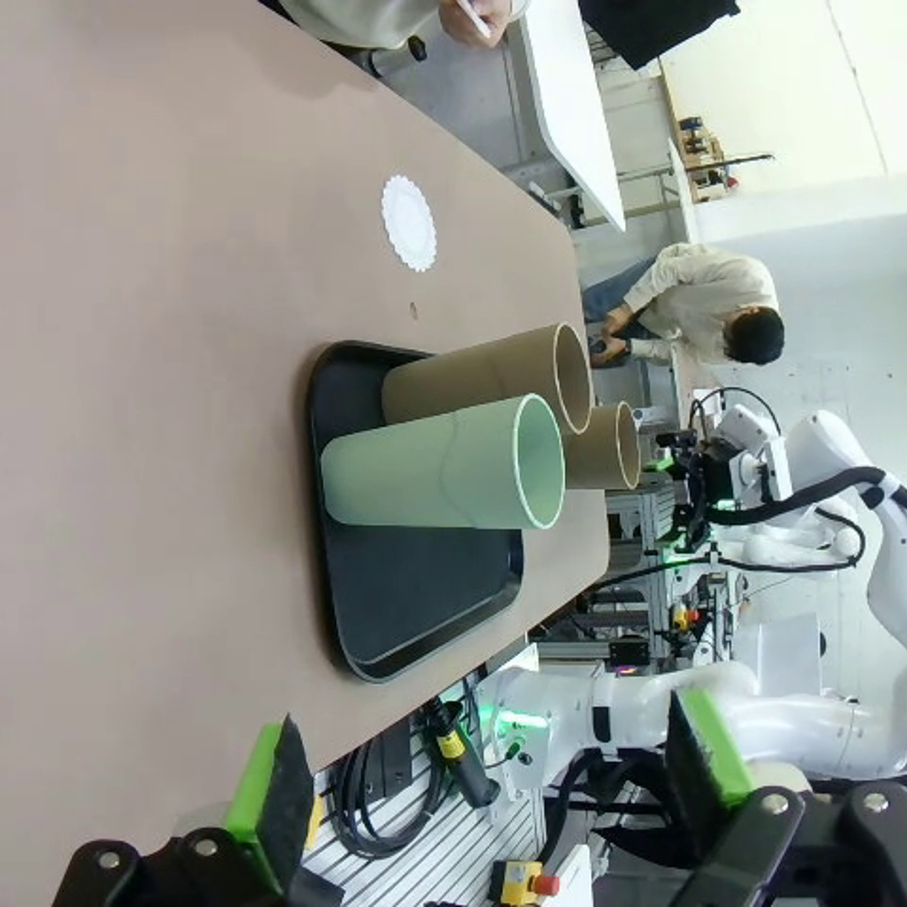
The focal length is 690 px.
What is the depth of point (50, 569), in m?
0.289
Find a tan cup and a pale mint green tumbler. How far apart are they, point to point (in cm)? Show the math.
Tan cup: pixel (541, 359), depth ~ 48.6 cm
Pale mint green tumbler: pixel (482, 467), depth ~ 40.8 cm
Difference across the image ~ 8.8 cm
Depth difference = 48.6 - 40.8 = 7.8 cm
Straight-line distance = sqrt(difference across the image**2 + depth difference**2) = sqrt(8.8**2 + 7.8**2) = 11.8 cm
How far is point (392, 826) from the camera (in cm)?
74.6
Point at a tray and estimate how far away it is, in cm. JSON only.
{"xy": [403, 586], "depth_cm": 56.5}
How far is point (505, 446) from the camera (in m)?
0.402
